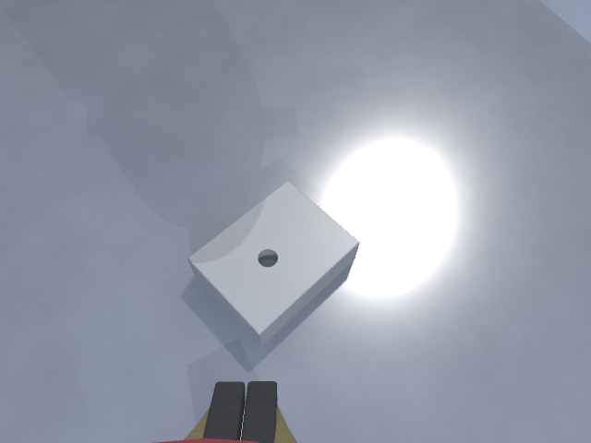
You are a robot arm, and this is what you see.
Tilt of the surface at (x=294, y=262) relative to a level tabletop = 0 degrees
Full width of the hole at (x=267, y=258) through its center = 1.0 cm
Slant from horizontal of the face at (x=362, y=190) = 0 degrees
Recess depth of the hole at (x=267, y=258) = 1.2 cm
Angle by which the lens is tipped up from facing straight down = 30 degrees
